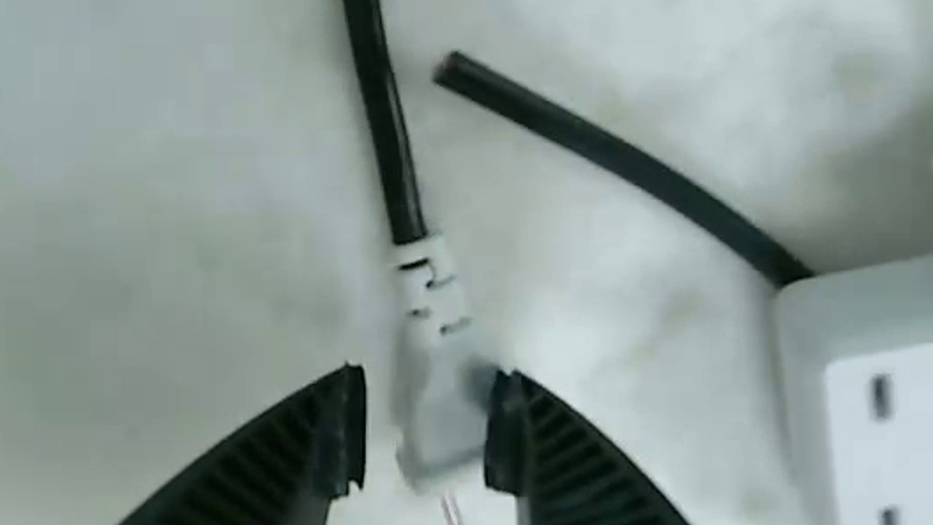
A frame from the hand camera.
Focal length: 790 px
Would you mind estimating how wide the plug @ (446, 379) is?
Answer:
1.4cm
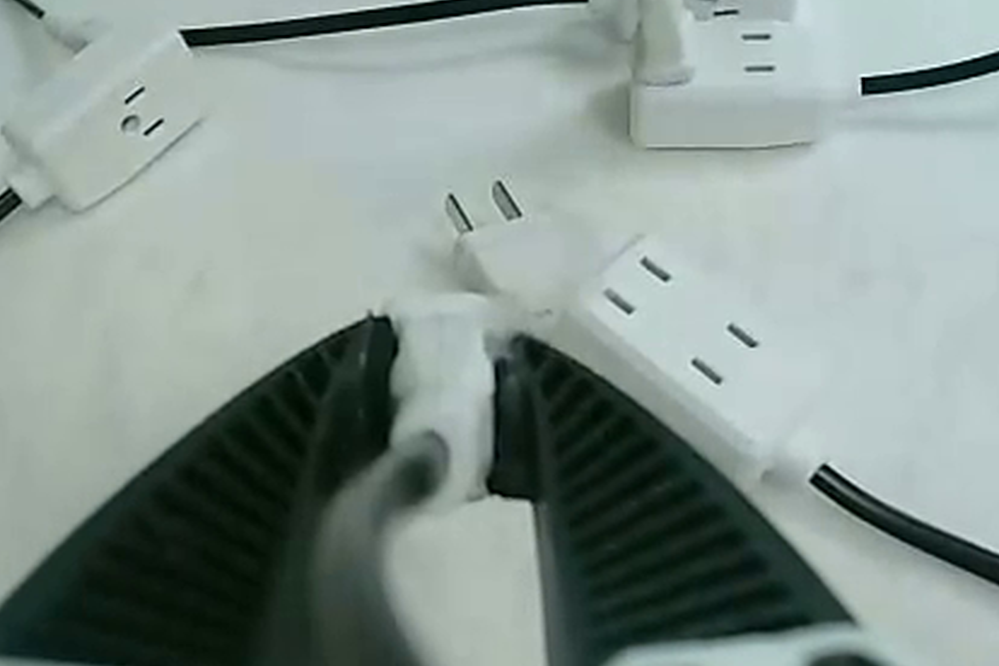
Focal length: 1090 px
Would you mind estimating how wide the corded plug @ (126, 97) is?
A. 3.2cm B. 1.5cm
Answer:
A
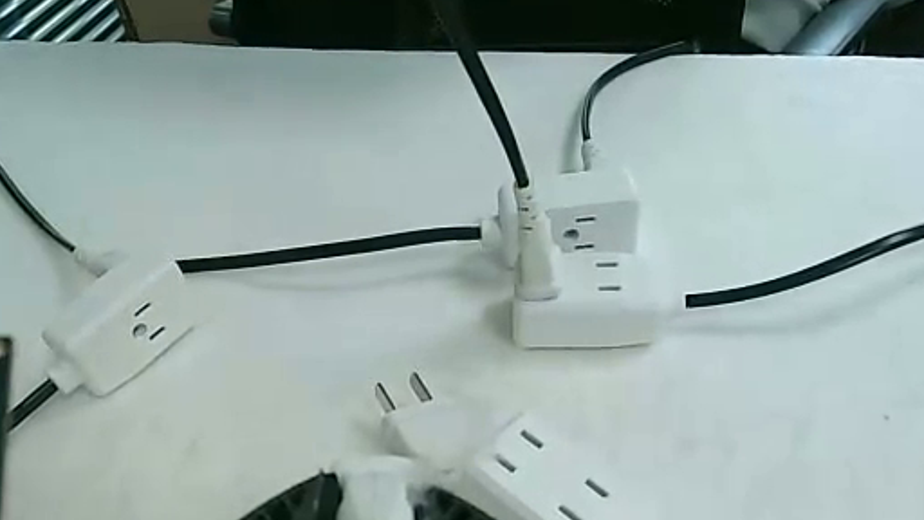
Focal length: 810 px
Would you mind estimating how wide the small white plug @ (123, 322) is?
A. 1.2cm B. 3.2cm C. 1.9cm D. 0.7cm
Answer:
B
